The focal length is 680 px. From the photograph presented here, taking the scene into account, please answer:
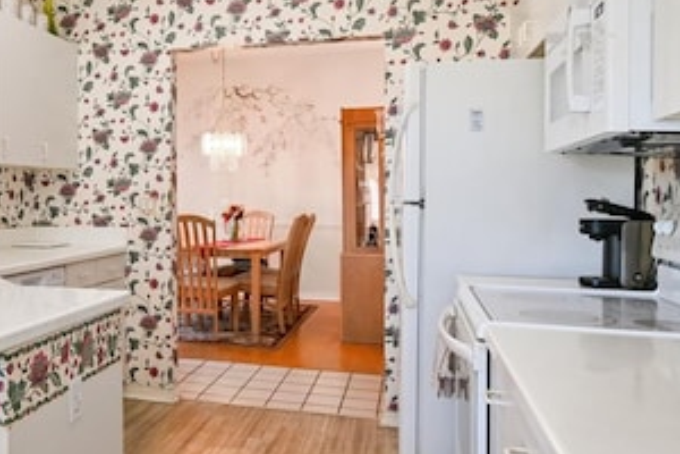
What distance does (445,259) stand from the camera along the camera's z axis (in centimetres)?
282

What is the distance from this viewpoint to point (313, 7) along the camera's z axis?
12.2ft

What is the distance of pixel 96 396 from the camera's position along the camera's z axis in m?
1.68

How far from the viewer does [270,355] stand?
16.4 ft

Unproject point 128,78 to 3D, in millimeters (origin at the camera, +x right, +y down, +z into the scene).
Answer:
(-1244, -874, 3842)

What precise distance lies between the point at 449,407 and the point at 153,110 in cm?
229

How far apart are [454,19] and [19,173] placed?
2486 mm

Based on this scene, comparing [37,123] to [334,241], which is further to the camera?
[334,241]

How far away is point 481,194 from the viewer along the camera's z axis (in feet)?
9.23

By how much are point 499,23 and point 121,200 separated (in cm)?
223

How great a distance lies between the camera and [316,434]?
3.41 metres

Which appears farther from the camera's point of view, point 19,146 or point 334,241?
point 334,241

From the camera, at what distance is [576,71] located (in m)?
1.99

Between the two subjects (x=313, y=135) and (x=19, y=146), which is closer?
(x=19, y=146)

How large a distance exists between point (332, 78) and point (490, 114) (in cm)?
445

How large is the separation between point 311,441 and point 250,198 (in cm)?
429

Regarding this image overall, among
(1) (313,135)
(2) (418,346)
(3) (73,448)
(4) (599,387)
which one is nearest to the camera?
(4) (599,387)

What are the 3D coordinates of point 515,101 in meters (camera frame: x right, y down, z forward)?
(0.64, -0.48, 2.81)

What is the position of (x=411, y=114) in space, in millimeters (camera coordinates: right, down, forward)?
(262, -448, 2858)

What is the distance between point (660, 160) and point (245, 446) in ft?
6.70

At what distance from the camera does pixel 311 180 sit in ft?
23.7

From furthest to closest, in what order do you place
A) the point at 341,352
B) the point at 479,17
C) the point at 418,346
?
the point at 341,352 > the point at 479,17 > the point at 418,346

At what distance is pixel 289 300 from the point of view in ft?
19.9
